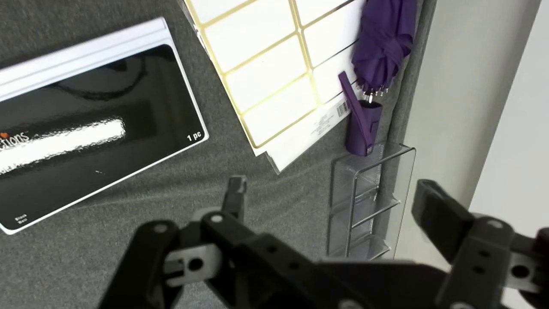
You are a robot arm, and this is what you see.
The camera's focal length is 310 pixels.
Prompt: Which has the larger distance to the camera, the label sheets at (264,60) or the point at (340,168)?
Response: The point at (340,168).

Prompt: Estimate the real-world distance between the label sheets at (264,60) and the purple umbrella at (381,49). Roughly is fine.
Response: Approximately 6 in.

Prompt: How far away from the viewer does the point at (262,13) sit? Roughly is fine.
Response: Approximately 13 in.

Prompt: Find the real distance, not the image one, between the point at (262,13) and the point at (265,276). Roughly is fine.
Response: Approximately 12 in.

